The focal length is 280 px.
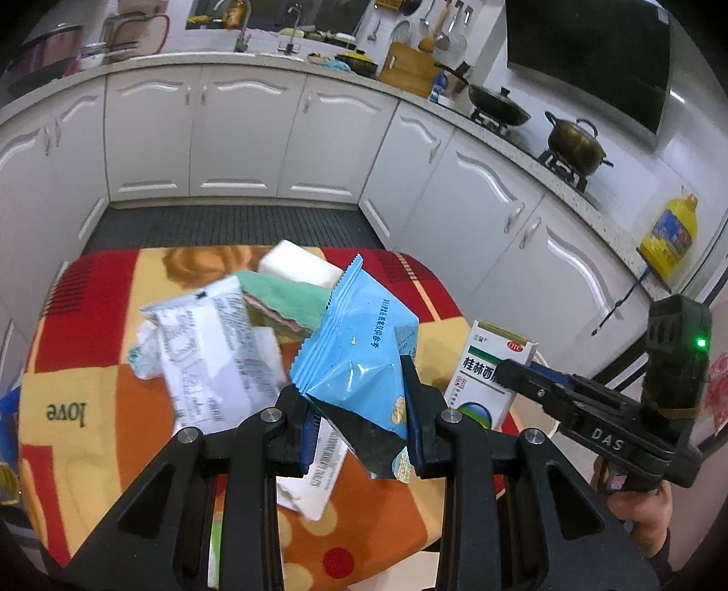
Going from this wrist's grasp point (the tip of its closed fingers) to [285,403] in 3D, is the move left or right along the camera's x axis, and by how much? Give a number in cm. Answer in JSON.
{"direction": "left", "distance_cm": 2.4}

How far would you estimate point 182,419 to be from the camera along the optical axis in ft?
0.434

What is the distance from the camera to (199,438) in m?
0.063

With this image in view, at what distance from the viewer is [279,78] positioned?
88.0 centimetres

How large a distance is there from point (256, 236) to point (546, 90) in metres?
1.661

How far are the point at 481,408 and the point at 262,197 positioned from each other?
142.2 cm

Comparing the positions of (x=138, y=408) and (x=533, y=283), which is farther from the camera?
(x=533, y=283)

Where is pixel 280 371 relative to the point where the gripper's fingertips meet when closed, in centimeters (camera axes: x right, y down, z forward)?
(-6.7, 2.9, 9.6)

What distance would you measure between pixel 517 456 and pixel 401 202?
1.240 meters

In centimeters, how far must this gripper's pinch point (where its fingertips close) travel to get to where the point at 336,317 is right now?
3.5

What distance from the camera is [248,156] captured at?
1.123 m

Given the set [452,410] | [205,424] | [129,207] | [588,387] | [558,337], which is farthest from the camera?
[129,207]

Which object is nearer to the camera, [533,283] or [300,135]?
[533,283]

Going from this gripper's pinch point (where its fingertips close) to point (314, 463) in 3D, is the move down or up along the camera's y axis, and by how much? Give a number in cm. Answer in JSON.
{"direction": "down", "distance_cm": 9.5}

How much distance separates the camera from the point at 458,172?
2.888 ft

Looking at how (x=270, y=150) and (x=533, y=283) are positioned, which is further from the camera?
(x=270, y=150)

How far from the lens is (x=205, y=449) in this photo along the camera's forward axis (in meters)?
0.064

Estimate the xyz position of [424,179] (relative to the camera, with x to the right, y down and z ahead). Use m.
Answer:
(0.261, -0.475, 1.048)

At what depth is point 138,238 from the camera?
0.923 metres

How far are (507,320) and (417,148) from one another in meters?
0.791

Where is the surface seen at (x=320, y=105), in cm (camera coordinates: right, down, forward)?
(-17.8, -86.8, 104.6)

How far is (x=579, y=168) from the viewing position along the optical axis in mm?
674

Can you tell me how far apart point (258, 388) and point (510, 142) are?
2.958 ft

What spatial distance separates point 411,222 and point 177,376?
44.18 inches

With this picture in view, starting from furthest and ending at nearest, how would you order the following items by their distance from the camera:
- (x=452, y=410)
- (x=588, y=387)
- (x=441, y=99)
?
1. (x=441, y=99)
2. (x=588, y=387)
3. (x=452, y=410)

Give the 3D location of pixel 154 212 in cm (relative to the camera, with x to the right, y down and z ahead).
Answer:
(-100.3, -41.1, 105.8)

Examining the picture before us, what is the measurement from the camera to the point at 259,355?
0.195m
